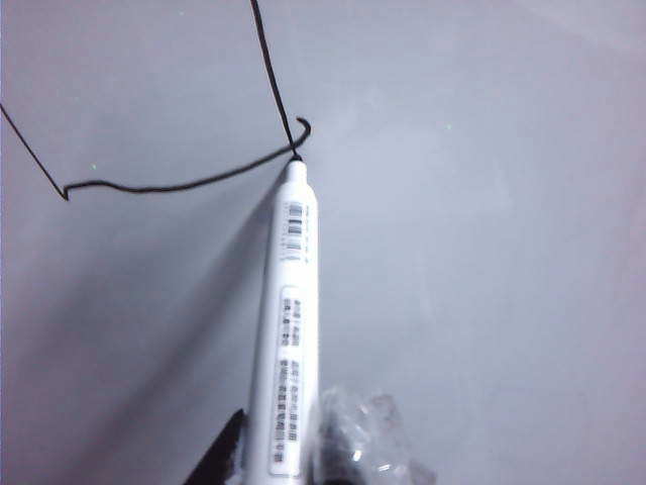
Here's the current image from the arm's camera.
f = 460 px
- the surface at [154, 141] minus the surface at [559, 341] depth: -4.6 cm
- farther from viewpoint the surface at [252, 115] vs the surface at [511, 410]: the surface at [511, 410]
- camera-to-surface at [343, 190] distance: 16.7 cm
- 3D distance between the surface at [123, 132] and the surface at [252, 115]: 4.4 cm
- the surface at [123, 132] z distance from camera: 15.4 cm
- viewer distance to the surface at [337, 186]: 16.7 cm
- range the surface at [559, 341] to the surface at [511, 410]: 5.1 cm
